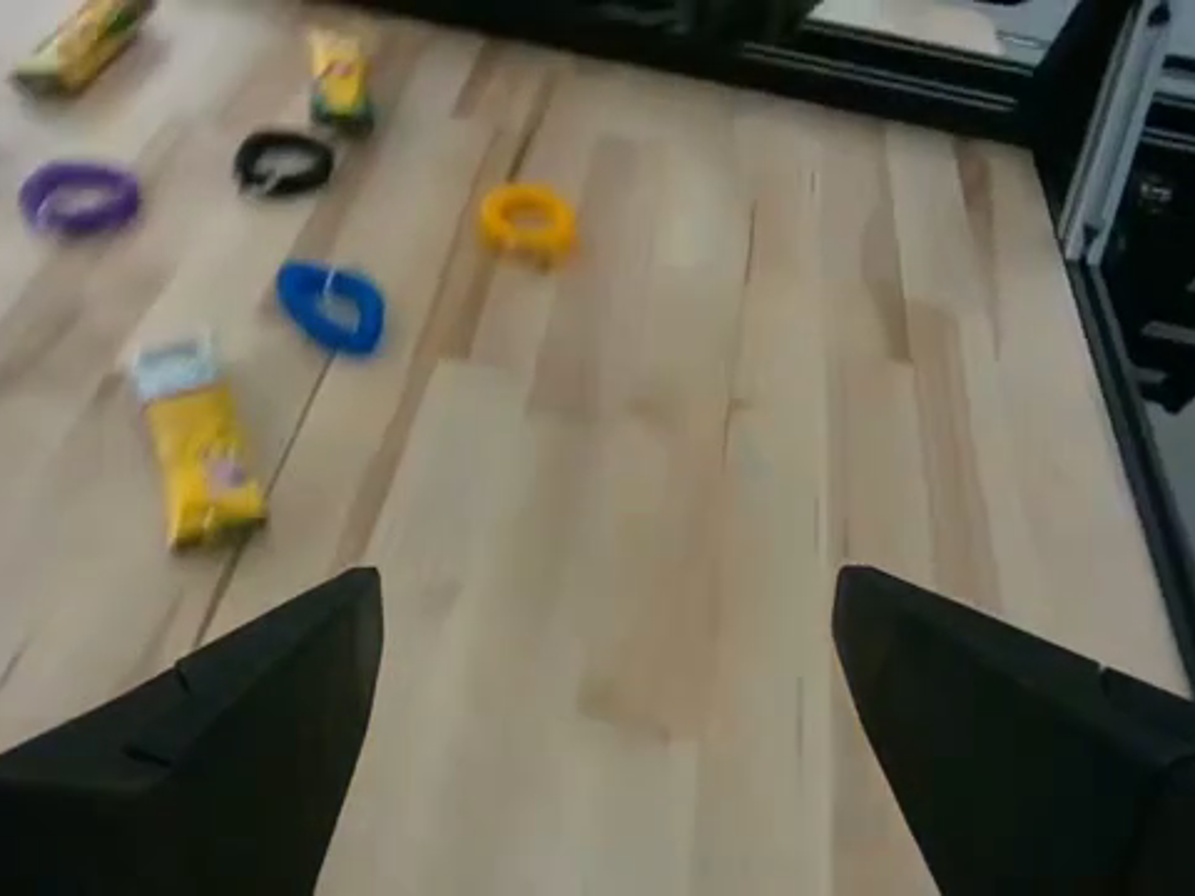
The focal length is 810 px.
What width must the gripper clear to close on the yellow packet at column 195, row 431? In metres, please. 0.031 metres
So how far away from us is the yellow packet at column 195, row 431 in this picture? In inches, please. 11.8 inches
